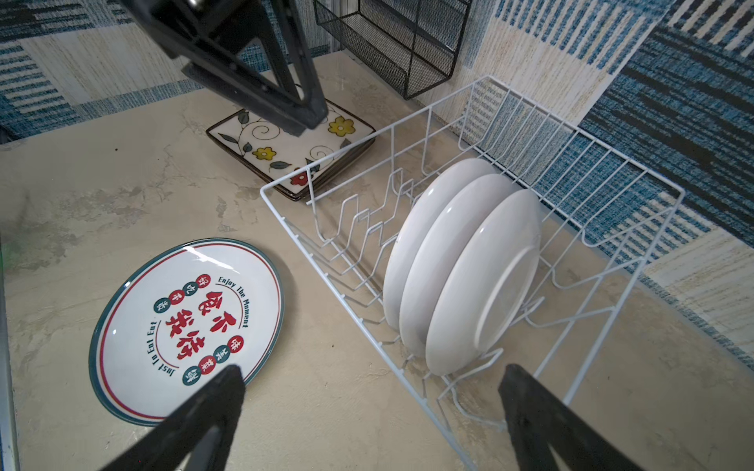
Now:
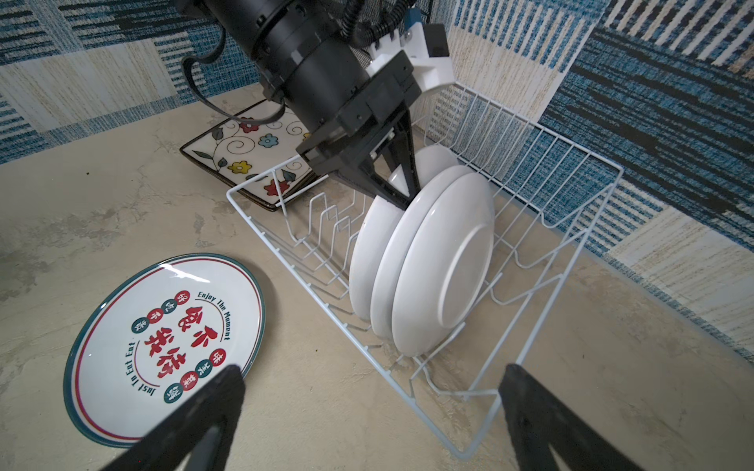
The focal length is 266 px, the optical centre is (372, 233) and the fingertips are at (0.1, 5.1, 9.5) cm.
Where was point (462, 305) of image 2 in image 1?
[497, 327]
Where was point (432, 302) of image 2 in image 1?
[470, 325]
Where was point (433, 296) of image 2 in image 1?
[472, 315]
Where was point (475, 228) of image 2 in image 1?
[523, 250]
